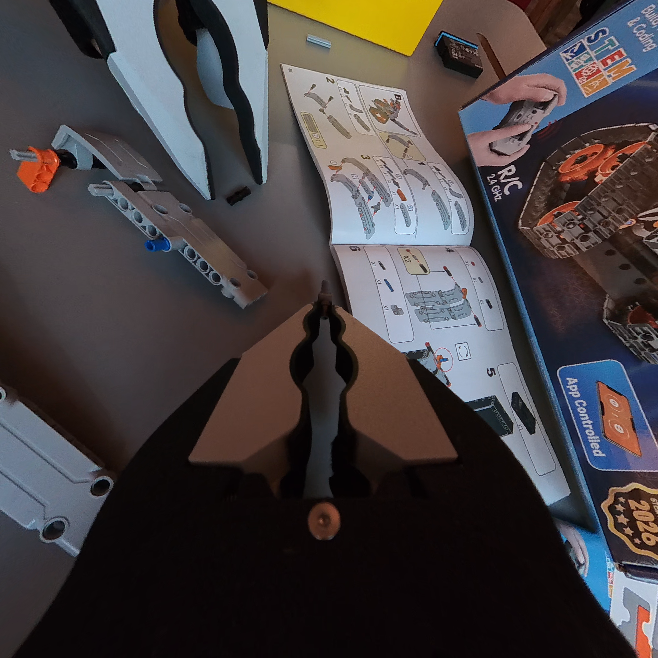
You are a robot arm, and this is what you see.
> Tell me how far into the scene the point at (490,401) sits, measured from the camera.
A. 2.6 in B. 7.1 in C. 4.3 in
B
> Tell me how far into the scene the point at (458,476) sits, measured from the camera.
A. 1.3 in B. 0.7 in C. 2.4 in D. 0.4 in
C
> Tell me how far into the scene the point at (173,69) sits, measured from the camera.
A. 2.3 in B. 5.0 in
B
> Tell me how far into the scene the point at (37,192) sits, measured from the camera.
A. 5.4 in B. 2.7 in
A
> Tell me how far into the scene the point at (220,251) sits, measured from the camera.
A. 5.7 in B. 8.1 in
A
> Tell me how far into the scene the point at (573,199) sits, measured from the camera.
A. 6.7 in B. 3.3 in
A
